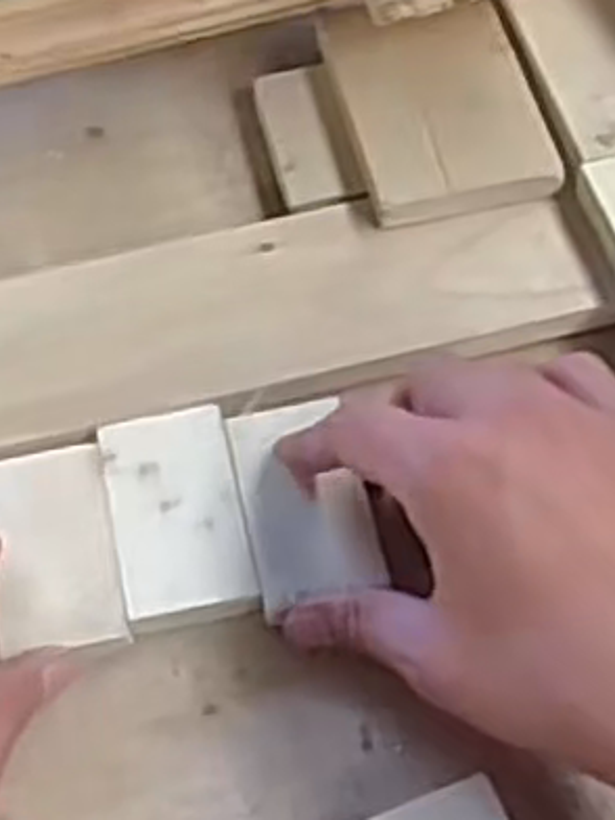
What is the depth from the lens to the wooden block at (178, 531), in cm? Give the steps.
Opposite edges: (154, 416), (195, 623)
Real span across the line of sight ≈ 7.0 cm
Span in the image = sqrt((195 - 154)^2 + (623 - 416)^2) = 211 px
Focal length ≈ 1450 px
Depth = focal length * real span / span in the image = 1450 * 7.0 / 211 = 48.1 cm
